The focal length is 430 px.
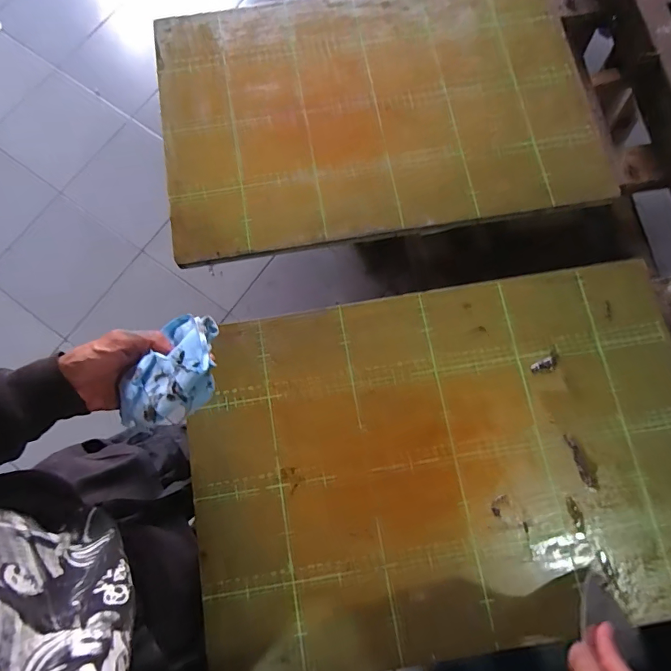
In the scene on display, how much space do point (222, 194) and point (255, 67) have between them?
0.20 meters

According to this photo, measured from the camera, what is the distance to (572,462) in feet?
1.71

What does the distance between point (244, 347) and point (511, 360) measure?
0.32 m

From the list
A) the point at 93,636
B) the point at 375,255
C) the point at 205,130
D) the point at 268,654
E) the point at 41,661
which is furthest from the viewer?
the point at 375,255

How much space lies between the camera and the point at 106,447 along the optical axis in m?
0.55

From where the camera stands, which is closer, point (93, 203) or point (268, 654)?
point (268, 654)

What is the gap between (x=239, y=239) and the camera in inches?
21.15

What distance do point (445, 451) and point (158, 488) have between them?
371mm

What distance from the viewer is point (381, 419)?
1.633ft

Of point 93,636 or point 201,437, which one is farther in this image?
point 201,437

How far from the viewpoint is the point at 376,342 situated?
50.9 cm

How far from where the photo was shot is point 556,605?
0.45m

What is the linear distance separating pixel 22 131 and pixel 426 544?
191.7 cm

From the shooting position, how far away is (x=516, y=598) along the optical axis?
0.46 meters

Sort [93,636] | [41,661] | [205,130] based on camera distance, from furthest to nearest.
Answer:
[205,130]
[93,636]
[41,661]

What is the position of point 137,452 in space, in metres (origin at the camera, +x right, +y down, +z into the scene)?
(-0.251, 0.148, 0.535)

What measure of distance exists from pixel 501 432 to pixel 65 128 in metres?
1.80

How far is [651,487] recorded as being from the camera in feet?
1.69

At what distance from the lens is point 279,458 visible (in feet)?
1.59

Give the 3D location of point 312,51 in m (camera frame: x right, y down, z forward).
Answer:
(-0.034, -0.402, 0.596)

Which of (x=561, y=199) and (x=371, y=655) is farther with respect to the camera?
(x=561, y=199)

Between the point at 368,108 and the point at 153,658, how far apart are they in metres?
0.67

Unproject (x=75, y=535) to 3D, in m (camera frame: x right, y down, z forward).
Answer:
(-0.236, 0.181, 0.382)
